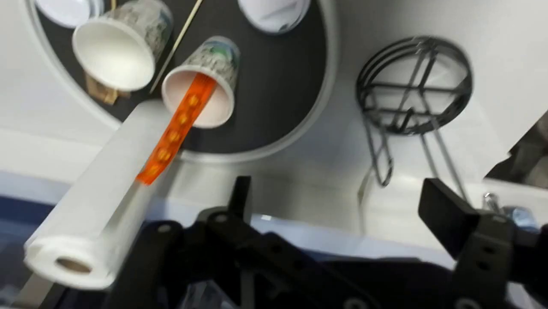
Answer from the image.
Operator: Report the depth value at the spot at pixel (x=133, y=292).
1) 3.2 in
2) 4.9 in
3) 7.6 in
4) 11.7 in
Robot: 1) 3.2 in
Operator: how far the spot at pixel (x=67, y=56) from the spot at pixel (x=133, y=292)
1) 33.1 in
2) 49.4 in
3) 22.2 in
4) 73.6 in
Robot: 3) 22.2 in
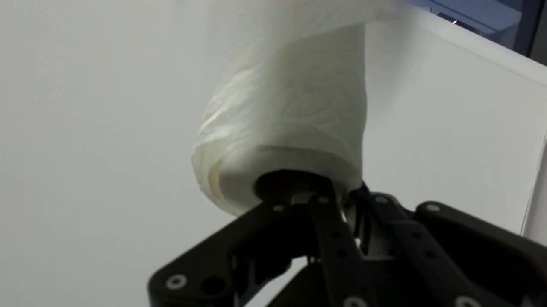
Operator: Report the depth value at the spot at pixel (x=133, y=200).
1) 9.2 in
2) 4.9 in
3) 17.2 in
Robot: 3) 17.2 in
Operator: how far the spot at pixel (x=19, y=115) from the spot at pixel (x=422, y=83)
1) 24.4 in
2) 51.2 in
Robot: 1) 24.4 in
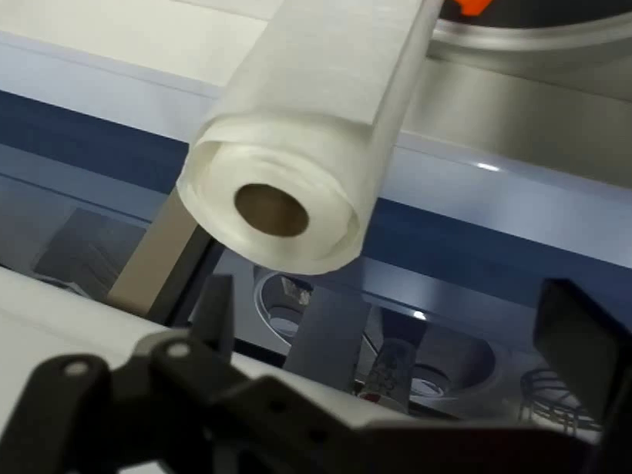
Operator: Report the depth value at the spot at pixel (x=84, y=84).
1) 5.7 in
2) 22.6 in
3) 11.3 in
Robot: 2) 22.6 in
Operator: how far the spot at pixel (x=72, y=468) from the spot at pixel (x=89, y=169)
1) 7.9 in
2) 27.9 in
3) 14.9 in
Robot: 2) 27.9 in
